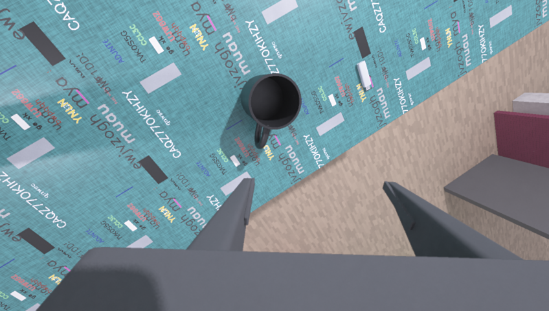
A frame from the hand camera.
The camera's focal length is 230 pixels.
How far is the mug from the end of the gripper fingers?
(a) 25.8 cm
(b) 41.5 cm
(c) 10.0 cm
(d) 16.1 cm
a
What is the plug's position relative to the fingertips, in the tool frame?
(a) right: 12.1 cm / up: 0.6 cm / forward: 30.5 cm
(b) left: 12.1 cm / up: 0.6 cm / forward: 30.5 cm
a
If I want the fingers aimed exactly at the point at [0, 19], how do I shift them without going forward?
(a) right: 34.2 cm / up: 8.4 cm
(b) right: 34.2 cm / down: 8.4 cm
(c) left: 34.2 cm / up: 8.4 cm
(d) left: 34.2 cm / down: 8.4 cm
c
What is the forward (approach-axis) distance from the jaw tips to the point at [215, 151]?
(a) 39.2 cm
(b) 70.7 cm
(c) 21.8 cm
c
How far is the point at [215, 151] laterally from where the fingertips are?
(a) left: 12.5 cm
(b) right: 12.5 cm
a
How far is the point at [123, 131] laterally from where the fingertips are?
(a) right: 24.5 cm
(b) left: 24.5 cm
b
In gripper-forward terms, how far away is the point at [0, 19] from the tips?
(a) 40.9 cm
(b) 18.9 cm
b
